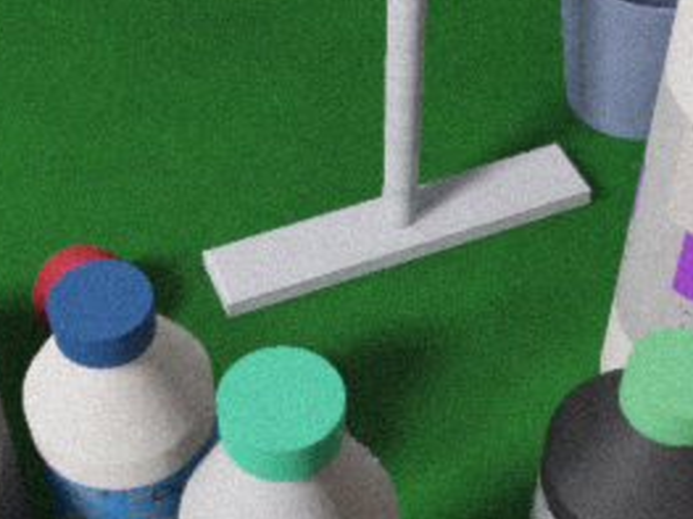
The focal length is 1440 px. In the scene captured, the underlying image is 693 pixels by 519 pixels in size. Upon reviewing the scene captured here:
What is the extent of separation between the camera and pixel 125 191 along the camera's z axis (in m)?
0.62

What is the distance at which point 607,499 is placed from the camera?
39.7cm

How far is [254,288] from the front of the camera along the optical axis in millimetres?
564

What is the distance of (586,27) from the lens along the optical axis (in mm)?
594

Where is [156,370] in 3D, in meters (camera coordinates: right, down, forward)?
(-0.055, 0.032, 0.412)

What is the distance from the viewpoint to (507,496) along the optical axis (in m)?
0.52

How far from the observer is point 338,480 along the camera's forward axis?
0.35 m

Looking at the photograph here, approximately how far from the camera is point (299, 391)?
33.5 centimetres

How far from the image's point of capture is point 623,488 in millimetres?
394

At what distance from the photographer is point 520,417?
1.763 feet

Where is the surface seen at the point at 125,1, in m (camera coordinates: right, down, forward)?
(-0.108, -0.125, 0.700)
